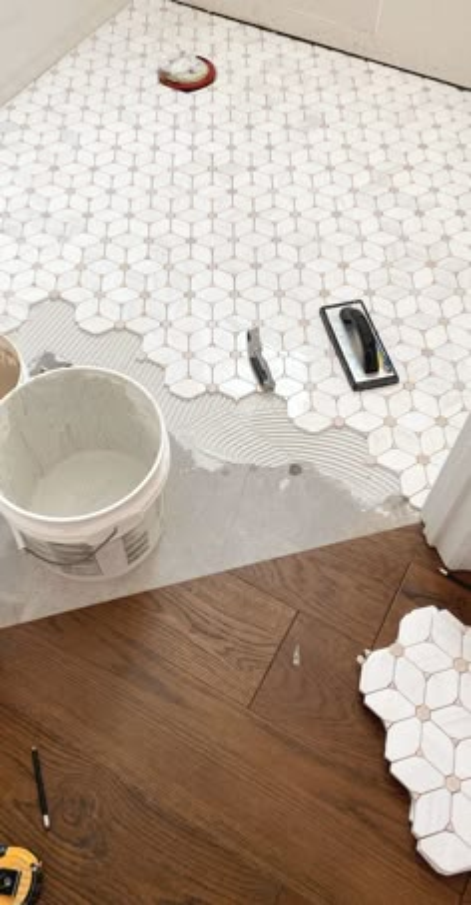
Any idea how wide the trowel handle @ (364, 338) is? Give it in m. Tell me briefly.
The trowel handle @ (364, 338): about 0.03 meters.

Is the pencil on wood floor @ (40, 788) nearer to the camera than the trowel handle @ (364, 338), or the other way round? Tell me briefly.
Looks like the pencil on wood floor.

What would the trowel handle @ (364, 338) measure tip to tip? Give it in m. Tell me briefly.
0.15 meters end to end.

